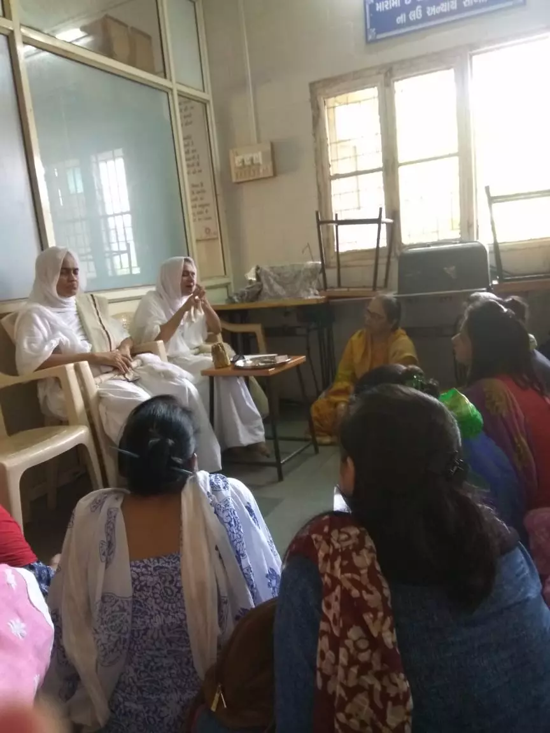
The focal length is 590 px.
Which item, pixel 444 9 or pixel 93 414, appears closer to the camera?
pixel 93 414

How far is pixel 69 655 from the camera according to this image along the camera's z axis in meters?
1.20

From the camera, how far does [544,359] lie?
206 centimetres

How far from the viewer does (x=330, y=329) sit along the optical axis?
445cm

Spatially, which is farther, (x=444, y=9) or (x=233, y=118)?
(x=233, y=118)

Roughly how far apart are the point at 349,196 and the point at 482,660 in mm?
4039

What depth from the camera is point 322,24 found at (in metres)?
4.25

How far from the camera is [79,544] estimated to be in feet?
3.92

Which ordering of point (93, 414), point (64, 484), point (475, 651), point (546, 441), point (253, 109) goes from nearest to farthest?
point (475, 651) < point (546, 441) < point (93, 414) < point (64, 484) < point (253, 109)

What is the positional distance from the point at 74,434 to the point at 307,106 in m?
3.14

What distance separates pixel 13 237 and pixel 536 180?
3232 mm

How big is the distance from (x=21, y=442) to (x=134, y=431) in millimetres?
1418

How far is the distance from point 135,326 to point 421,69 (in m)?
2.63

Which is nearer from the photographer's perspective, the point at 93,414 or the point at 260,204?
the point at 93,414

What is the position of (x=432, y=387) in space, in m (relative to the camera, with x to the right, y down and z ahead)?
(0.46, 0.06, 1.72)

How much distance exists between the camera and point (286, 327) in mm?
4547

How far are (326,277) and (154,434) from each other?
11.4 feet

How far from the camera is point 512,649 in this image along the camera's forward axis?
2.56 ft

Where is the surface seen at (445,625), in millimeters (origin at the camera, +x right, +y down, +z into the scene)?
(220, 335, 758)

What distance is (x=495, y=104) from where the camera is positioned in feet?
12.8

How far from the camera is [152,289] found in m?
3.97

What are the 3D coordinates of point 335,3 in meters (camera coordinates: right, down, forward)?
(0.43, -2.60, 4.19)

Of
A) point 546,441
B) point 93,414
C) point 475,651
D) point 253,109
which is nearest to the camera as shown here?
point 475,651
